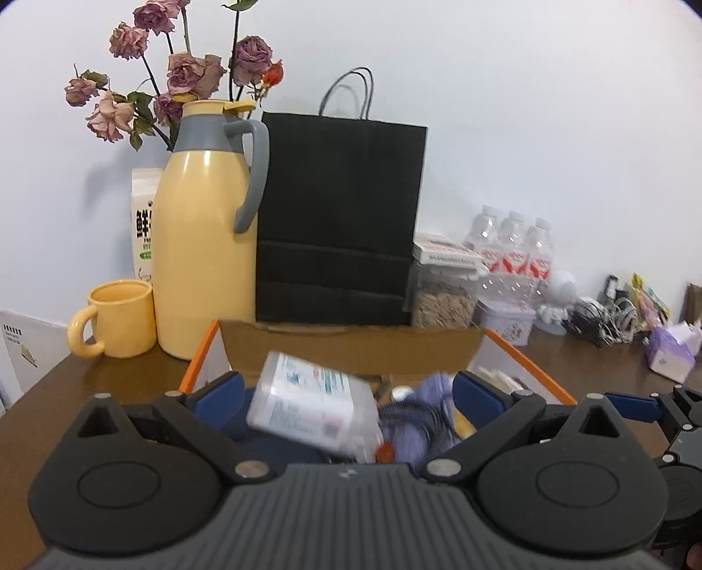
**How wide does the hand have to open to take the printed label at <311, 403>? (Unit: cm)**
approx. 5.6 cm

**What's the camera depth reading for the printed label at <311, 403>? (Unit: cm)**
approx. 20.1 cm

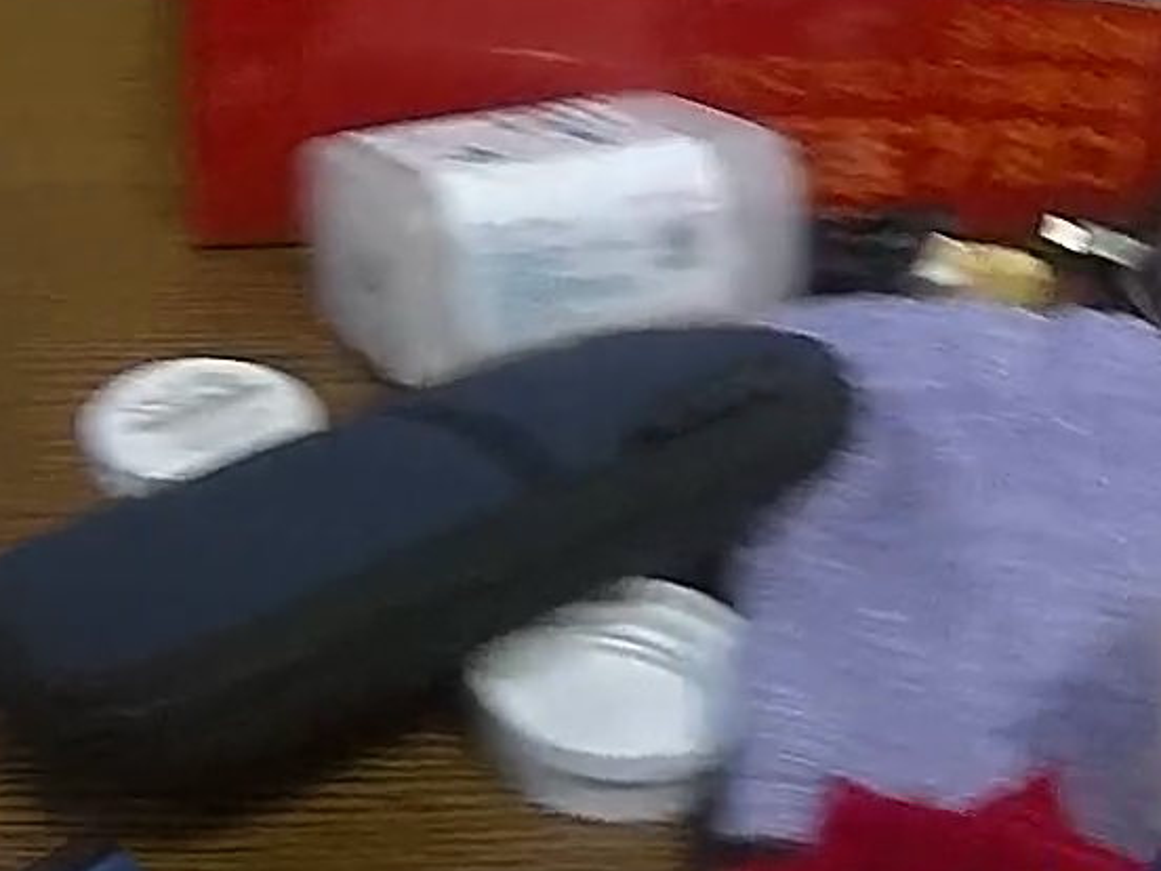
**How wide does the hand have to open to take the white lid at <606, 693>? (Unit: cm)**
approx. 3.7 cm

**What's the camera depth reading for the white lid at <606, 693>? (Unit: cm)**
approx. 21.8 cm

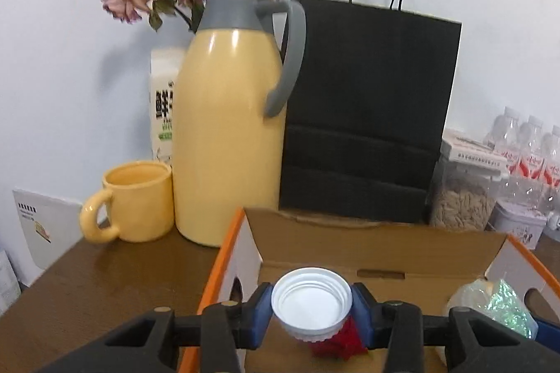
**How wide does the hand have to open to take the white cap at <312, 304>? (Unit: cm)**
approx. 3.5 cm

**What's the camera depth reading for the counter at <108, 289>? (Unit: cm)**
approx. 26.4 cm

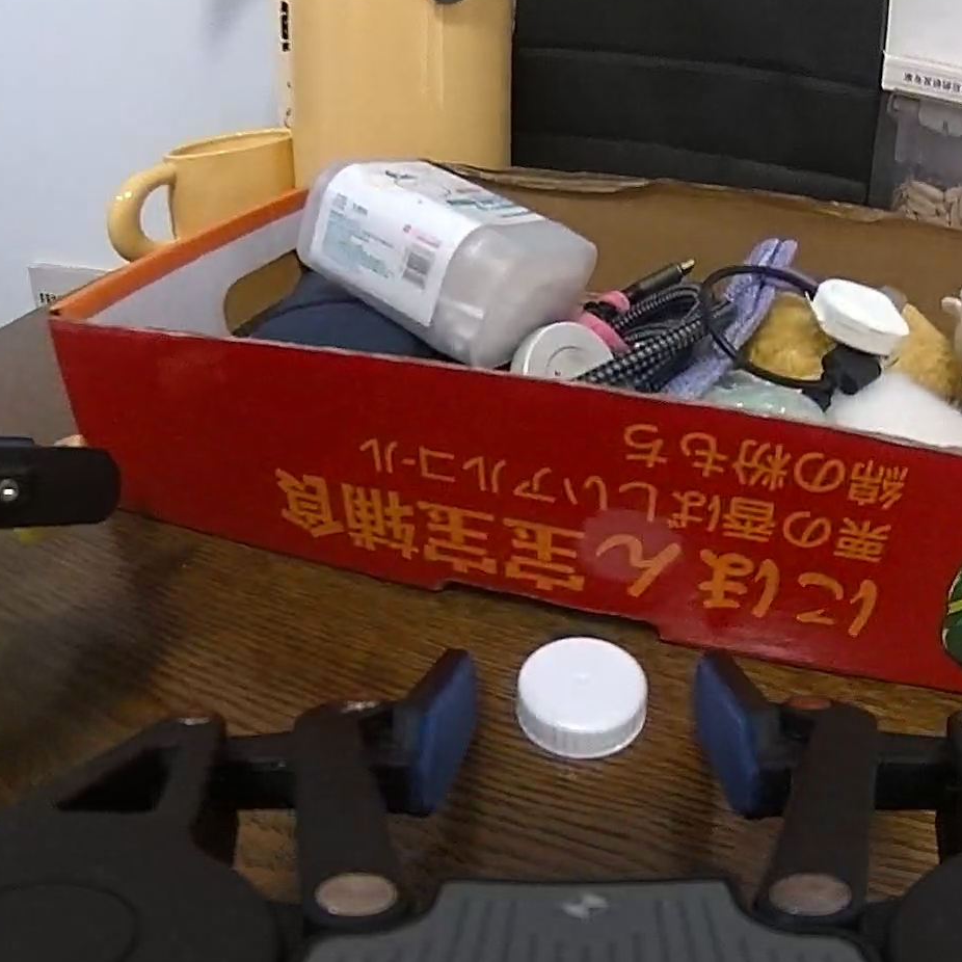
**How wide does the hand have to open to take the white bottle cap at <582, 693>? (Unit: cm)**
approx. 2.9 cm

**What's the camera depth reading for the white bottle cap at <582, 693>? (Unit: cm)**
approx. 16.6 cm

